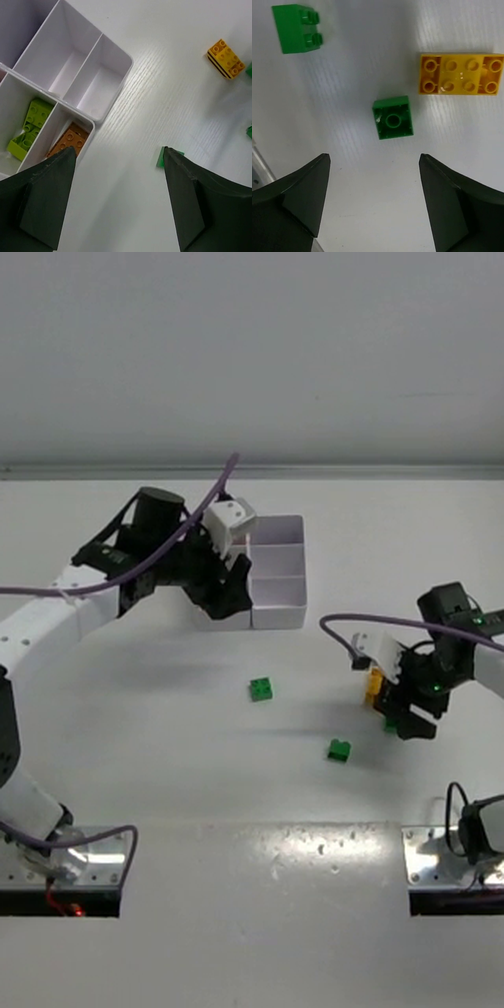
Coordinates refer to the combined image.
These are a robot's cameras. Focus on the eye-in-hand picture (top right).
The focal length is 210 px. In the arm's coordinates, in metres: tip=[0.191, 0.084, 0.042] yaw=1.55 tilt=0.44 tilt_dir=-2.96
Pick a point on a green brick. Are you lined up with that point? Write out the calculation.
Green brick: at (393, 117)
Going straight down, the gripper lands at: (378, 135)
Gap right in the image ≈ 0.013 m
Gap up in the image ≈ 0.014 m
Image right, in the arm's axes = (cos(yaw), sin(yaw)) = (cos(1.55), sin(1.55)) = (0.021, 1.000)
Image up, in the arm's axes = (-sin(yaw), cos(yaw)) = (-1.000, 0.021)
Move = gap right × image right + gap up × image up = 0.013 × (0.021, 1.000) + 0.014 × (-1.000, 0.021) = (-0.014, 0.013) m
New position = tip + move = (0.191, 0.084) + (-0.014, 0.013) = (0.177, 0.097) m
Distance to move = √((-0.014)² + 0.013²) = 0.019 m
Lined up (within 0.02 m)? 0.019 < 0.02, so yes
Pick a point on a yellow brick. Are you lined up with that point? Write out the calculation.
Yellow brick: at (462, 74)
Going straight down, the gripper lands at: (378, 135)
Gap right in the image ≈ 0.065 m
Gap up in the image ≈ 0.053 m
Image right, in the arm's axes = (cos(yaw), sin(yaw)) = (cos(1.55), sin(1.55)) = (0.021, 1.000)
Image up, in the arm's axes = (-sin(yaw), cos(yaw)) = (-1.000, 0.021)
Move = gap right × image right + gap up × image up = 0.065 × (0.021, 1.000) + 0.053 × (-1.000, 0.021) = (-0.052, 0.066) m
New position = tip + move = (0.191, 0.084) + (-0.052, 0.066) = (0.139, 0.150) m
Distance to move = √((-0.052)² + 0.066²) = 0.084 m
Lined up (within 0.02 m)? 0.084 ≥ 0.02, so no
